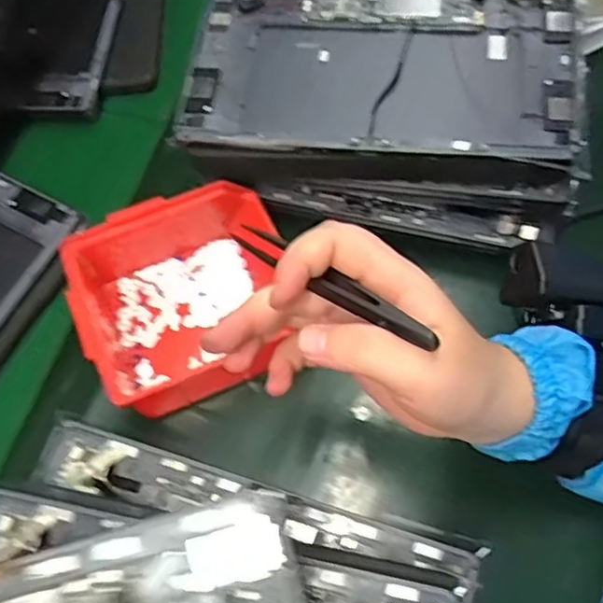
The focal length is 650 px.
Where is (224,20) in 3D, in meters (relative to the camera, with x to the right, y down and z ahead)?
(-0.053, -0.196, 0.462)

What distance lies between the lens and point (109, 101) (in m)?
0.552

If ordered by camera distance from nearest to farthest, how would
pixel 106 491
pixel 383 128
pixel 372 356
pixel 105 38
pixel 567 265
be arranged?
pixel 372 356 → pixel 567 265 → pixel 106 491 → pixel 383 128 → pixel 105 38

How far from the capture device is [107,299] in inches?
18.39

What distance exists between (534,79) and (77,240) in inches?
12.23

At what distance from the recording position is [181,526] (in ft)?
0.837

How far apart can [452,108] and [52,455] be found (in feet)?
1.068

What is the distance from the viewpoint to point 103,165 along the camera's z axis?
1.681ft

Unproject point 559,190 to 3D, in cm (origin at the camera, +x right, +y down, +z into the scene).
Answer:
(16.4, -7.0, 40.9)

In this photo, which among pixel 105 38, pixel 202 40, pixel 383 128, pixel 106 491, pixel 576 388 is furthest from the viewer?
pixel 105 38

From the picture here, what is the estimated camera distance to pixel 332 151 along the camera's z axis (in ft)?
1.344

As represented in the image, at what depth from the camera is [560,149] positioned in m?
0.388

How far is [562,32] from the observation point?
42.5cm

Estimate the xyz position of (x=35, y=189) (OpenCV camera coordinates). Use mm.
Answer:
(-205, -86, 509)

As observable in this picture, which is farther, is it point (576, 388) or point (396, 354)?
point (576, 388)

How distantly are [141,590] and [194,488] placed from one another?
0.126m

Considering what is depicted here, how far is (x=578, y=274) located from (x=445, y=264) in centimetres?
15.1

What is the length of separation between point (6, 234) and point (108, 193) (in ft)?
0.279

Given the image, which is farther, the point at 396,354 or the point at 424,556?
the point at 424,556

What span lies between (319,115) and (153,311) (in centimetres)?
17.8

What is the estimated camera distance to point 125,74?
0.548 m

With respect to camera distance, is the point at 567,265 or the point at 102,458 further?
the point at 102,458

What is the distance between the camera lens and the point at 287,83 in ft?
1.433
